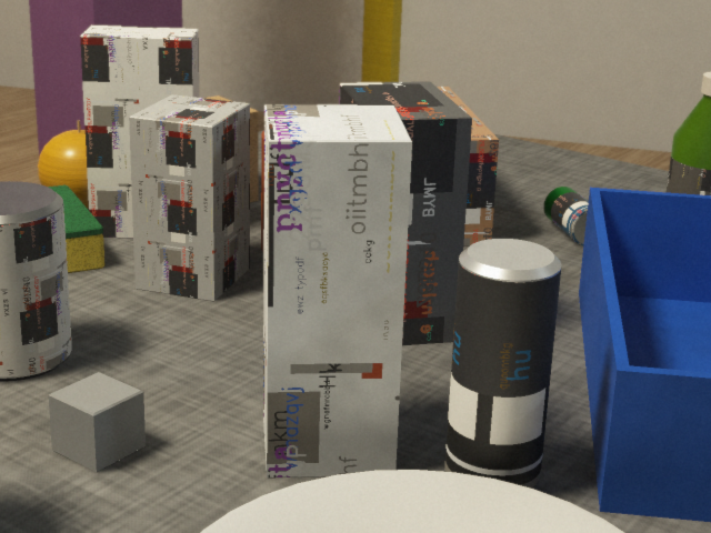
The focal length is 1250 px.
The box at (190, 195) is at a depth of thirty-five inches.
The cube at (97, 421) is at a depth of twenty-seven inches.
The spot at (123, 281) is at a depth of thirty-seven inches.
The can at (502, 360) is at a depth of twenty-five inches.
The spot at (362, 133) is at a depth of twenty-five inches.
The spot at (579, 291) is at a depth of thirty-seven inches.
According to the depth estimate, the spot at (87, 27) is eighty-six inches from the camera.
